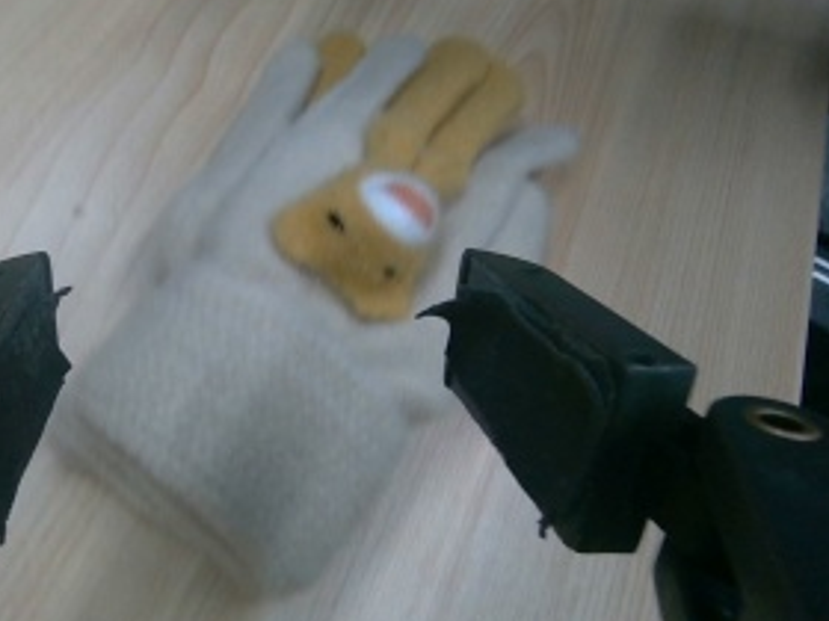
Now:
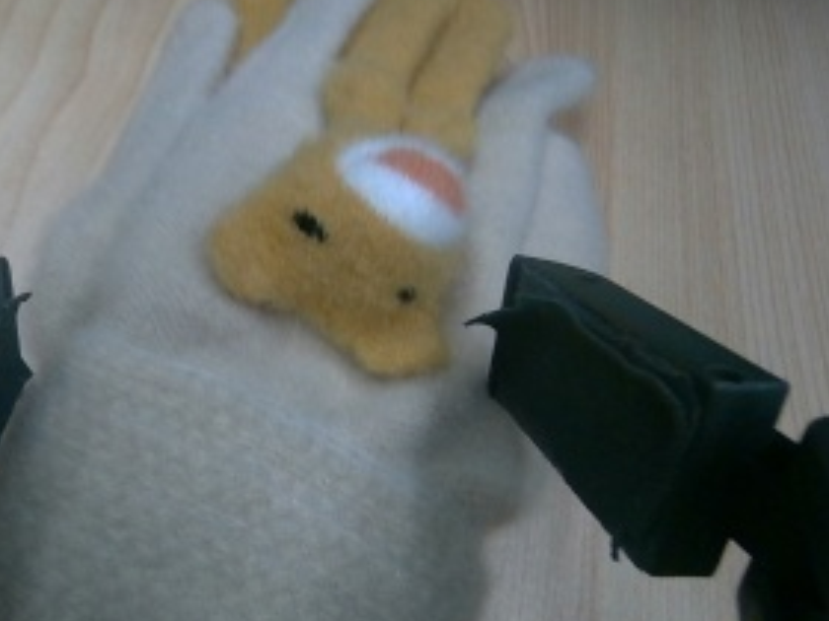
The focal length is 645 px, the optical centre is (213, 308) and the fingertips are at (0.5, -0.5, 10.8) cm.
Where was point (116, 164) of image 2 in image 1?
[217, 158]
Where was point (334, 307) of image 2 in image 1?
[344, 272]
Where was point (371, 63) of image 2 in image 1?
[405, 117]
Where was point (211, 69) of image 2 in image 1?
[295, 100]
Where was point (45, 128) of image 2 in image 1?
[168, 123]
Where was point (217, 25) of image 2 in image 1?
[304, 65]
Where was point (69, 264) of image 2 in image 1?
[185, 222]
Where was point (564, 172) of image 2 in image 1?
[528, 213]
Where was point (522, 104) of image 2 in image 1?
[511, 160]
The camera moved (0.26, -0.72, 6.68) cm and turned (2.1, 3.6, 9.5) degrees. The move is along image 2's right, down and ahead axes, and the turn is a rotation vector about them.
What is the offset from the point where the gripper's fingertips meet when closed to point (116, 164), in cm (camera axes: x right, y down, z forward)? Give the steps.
In image 1: (217, 158)
Lens distortion: small
Corrected for the turn = (217, 158) rotated by (-2.1, -3.6, -9.5) degrees = (154, 187)
Shift in x = 154 - 116 = 38 px
Pixels from centre = 154 - 213 = -59 px
Depth = (focal length · move right - pixels from centre · move ahead) / shift = (645 · 0.26 - (-59) · 6.68) / 38 = (167.7 - (-394.12)) / 38 = 561.82 / 38 = 14.8 cm
Right of the camera = (x - centre x) · depth / focal length = (116 - 213) · 14.8 / 645 = -2.2 cm
Down from the camera = (y - centre y) · depth / focal length = (164 - 308) · 14.8 / 645 = -3.3 cm
From the fingertips = (right, down, depth) - fingertips = (-2.2, -3.3, 14.8) - (0.5, -0.5, 10.8) = (-2.7, -2.8, 4.0) cm
If I closed now, would that point be between the fingertips? no
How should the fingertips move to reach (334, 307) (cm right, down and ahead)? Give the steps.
In image 1: (344, 272)
Lens distortion: small
Corrected for the turn = (344, 272) rotated by (-2.1, -3.6, -9.5) degrees = (297, 278)
Shift in x = 297 - 334 = -37 px
Pixels from centre = 297 - 213 = 84 px
Depth = (focal length · move right - pixels from centre · move ahead) / shift = (645 · 0.26 - 84 · 6.68) / (-37) = (167.7 - 561.12) / (-37) = -393.42 / (-37) = 10.6 cm
Right of the camera = (x - centre x) · depth / focal length = (334 - 213) · 10.6 / 645 = 2.0 cm
Down from the camera = (y - centre y) · depth / focal length = (307 - 308) · 10.6 / 645 = 0.0 cm
From the fingertips = (right, down, depth) - fingertips = (2.0, 0.0, 10.6) - (0.5, -0.5, 10.8) = (1.5, 0.5, -0.2) cm
If I closed now, would that point be between the fingertips? yes
